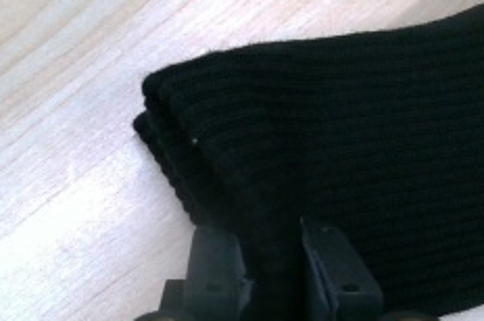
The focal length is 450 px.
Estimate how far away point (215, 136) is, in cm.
9.0
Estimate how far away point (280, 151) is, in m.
0.093
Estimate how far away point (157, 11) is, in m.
0.118
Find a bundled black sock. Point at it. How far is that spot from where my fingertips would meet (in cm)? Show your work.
Where the fingertips would meet: at (260, 257), depth: about 11.4 cm
Bundled black sock: at (455, 134), depth: about 10.2 cm
Ahead = object depth - fingertip depth = 10.2 - 11.4 = -1.2 cm
Right of the fingertips: about 4.3 cm
Down from the fingertips: about -2.8 cm
Straight-line distance = sqrt(ahead^2 + right^2 + down^2) = sqrt((-1.2)^2 + 4.3^2 + (-2.8)^2) = 5.3 cm
